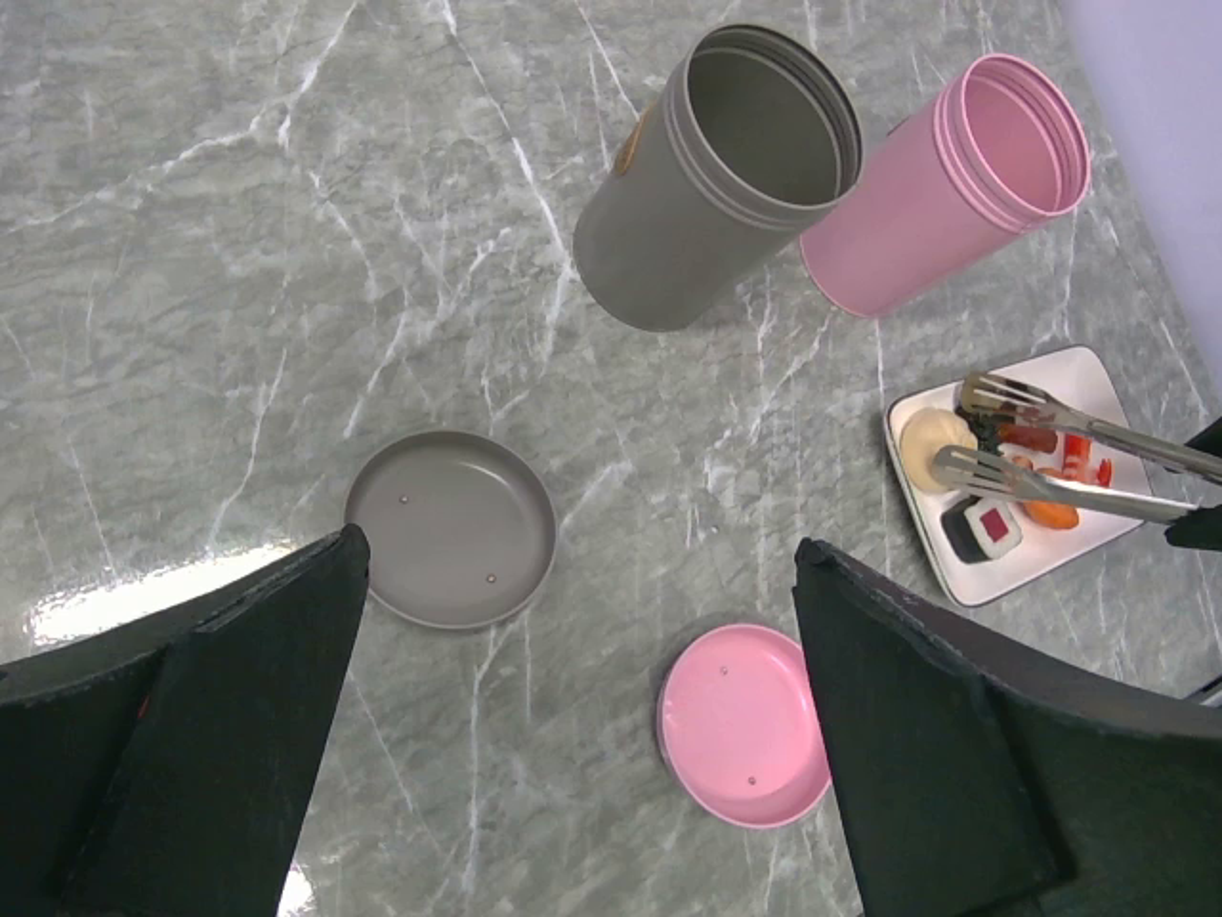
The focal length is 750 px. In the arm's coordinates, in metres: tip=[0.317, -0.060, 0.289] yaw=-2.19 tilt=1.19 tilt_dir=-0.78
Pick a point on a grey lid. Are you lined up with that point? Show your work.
Grey lid: pixel (453, 530)
Going straight down, the gripper lands at: (418, 623)
Offset right in the picture: about 0.018 m
Offset up in the picture: about 0.054 m
Picture right, in the arm's axes = (cos(yaw), sin(yaw)) = (cos(-2.19), sin(-2.19)) = (-0.580, -0.814)
Picture up, in the arm's axes = (-sin(yaw), cos(yaw)) = (0.814, -0.580)
Move = offset right * picture right + offset up * picture up = 0.018 * (-0.580, -0.814) + 0.054 * (0.814, -0.580) = (0.034, -0.046) m
New position = tip + move = (0.317, -0.060) + (0.034, -0.046) = (0.351, -0.106) m
Length of the move = sqrt(0.034^2 + (-0.046)^2) = 0.057 m
Lined up (within 0.02 m)? 0.057 >= 0.02, so no
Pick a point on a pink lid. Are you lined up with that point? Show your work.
Pink lid: pixel (743, 721)
Going straight down, the gripper lands at: (418, 623)
Offset right in the picture: about 0.200 m
Offset up in the picture: about -0.048 m
Picture right, in the arm's axes = (cos(yaw), sin(yaw)) = (cos(-2.19), sin(-2.19)) = (-0.580, -0.814)
Picture up, in the arm's axes = (-sin(yaw), cos(yaw)) = (0.814, -0.580)
Move = offset right * picture right + offset up * picture up = 0.200 * (-0.580, -0.814) + (-0.048) * (0.814, -0.580) = (-0.155, -0.135) m
New position = tip + move = (0.317, -0.060) + (-0.155, -0.135) = (0.162, -0.195) m
Length of the move = sqrt((-0.155)^2 + (-0.135)^2) = 0.206 m
Lined up (within 0.02 m)? 0.206 >= 0.02, so no
